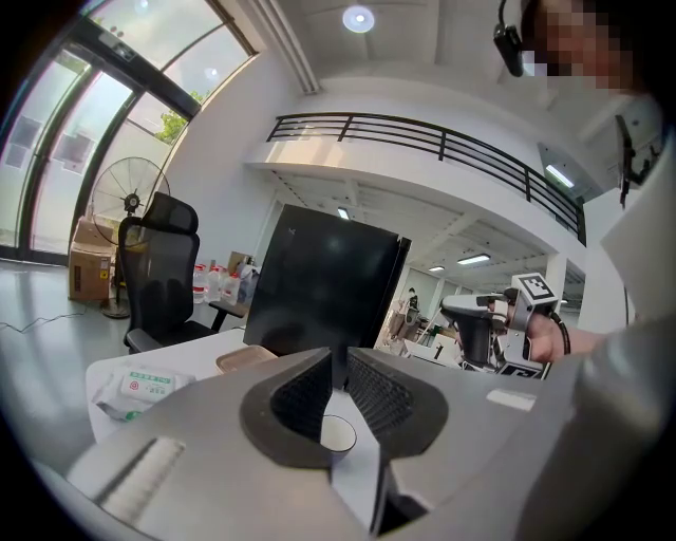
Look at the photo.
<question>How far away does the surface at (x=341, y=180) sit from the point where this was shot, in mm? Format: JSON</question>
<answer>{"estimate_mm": 2579}</answer>
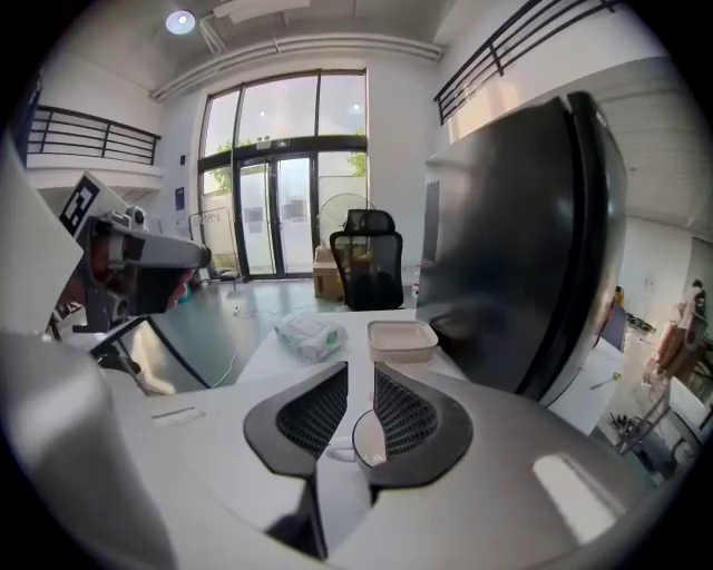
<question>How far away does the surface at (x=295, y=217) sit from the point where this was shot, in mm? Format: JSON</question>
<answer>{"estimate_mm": 2851}</answer>
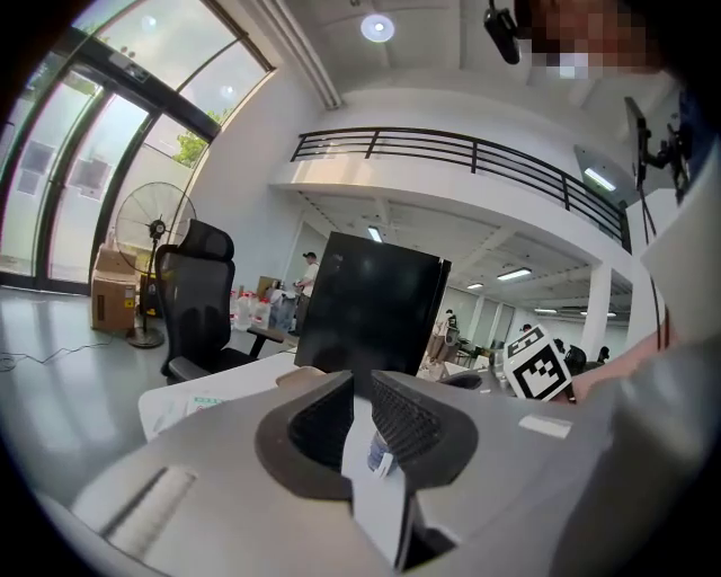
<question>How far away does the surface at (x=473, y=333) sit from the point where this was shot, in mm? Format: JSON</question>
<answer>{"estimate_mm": 4284}</answer>
